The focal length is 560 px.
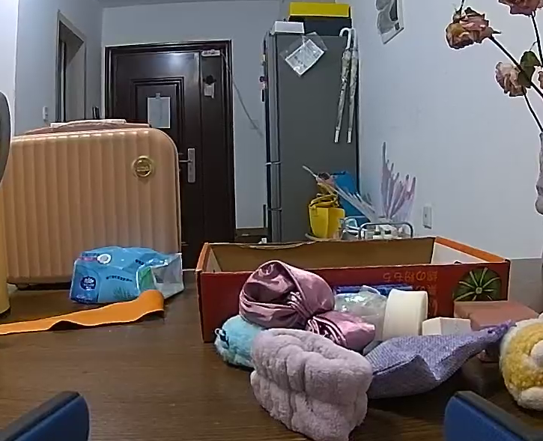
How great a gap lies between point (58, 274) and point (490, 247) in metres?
1.331

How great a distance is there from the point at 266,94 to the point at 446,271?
306.2 centimetres

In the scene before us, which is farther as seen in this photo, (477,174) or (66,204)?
(477,174)

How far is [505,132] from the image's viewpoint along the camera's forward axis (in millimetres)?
1549

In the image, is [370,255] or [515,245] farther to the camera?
[515,245]

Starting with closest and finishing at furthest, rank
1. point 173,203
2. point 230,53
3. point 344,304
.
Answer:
point 344,304, point 173,203, point 230,53

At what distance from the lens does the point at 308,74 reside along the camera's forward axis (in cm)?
335.1

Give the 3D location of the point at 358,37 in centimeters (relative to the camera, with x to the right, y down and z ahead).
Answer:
(51.9, -110.5, 323.3)

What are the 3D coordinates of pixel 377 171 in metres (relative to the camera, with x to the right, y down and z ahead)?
(0.569, -0.270, 2.995)

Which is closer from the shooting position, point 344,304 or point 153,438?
point 153,438

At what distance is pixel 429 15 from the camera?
82.20 inches

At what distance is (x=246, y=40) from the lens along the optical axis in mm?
4972

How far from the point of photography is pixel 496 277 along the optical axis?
56.7 cm

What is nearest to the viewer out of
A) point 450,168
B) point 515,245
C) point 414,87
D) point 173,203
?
point 173,203

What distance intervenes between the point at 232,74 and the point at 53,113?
1915 mm

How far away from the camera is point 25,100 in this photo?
2.975 m

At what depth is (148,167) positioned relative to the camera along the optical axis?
2.659 feet

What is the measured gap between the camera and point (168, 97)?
16.240 feet

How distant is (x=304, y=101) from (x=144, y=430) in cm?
315.1

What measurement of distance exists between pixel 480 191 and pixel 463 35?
108.5 centimetres

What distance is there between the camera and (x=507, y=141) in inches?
60.53

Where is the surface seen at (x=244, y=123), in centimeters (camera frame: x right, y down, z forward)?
(-24.2, -87.3, 501.9)

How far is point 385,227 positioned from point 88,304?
6.261ft
